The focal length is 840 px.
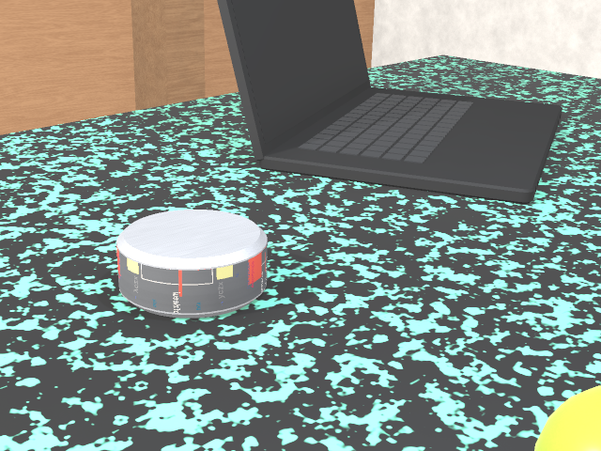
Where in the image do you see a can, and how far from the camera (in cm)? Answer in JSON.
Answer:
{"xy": [192, 263], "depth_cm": 43.7}

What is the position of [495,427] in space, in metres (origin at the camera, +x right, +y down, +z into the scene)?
(0.084, 0.087, 0.362)

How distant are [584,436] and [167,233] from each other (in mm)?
269

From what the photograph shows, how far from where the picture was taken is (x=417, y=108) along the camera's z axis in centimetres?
89.4

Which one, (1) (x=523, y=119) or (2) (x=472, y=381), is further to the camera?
(1) (x=523, y=119)

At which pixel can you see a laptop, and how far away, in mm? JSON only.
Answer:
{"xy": [367, 127], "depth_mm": 811}

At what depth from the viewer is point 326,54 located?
0.87 m

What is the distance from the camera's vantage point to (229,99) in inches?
38.38

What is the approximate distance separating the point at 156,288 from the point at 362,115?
46.7 centimetres

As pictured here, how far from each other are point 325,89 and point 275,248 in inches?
13.84

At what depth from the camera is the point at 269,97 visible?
28.78 inches

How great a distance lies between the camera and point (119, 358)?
1.340ft

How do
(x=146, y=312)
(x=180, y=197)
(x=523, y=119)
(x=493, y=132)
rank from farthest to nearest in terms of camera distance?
(x=523, y=119)
(x=493, y=132)
(x=180, y=197)
(x=146, y=312)

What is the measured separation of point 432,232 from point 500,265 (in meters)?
0.07

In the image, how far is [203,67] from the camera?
2538 millimetres

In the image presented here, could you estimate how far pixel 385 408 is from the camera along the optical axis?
0.37 m

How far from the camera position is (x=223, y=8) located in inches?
26.63

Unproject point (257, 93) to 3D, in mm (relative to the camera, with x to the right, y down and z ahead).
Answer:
(-36, -112, 709)

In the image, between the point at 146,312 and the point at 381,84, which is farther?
the point at 381,84
